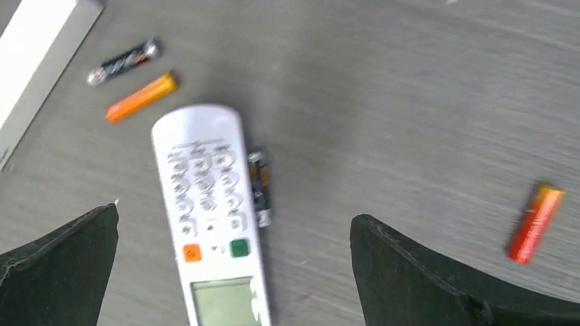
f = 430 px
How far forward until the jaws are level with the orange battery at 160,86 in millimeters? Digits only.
99
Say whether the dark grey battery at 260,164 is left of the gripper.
Nope.
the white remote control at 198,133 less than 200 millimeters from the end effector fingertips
Yep.
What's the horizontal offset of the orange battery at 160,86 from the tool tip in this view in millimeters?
left: 40
